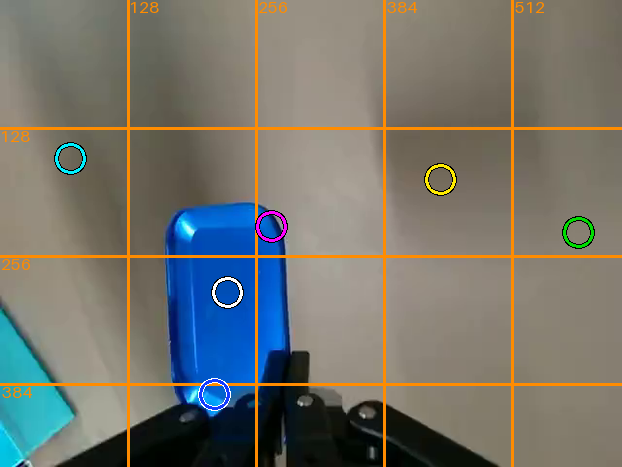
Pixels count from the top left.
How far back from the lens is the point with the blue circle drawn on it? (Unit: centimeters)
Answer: Looks like 16.9 cm.
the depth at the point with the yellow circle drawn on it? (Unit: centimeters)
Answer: The camera is 25.3 cm from the point with the yellow circle drawn on it.
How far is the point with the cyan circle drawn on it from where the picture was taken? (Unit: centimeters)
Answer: I'd say 46.4 cm.
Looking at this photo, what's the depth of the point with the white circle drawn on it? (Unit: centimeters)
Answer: About 16.7 cm.
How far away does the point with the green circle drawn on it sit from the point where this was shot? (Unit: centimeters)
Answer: It's 22.3 cm away.
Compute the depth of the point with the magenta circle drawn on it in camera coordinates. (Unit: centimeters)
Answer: That's 16.4 cm.
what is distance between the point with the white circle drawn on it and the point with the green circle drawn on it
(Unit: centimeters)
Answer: They're about 20.6 cm apart.
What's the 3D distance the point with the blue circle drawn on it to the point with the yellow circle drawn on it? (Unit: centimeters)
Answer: Just about 19.0 cm.
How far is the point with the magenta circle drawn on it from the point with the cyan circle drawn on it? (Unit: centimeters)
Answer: It comes to 42.2 cm.
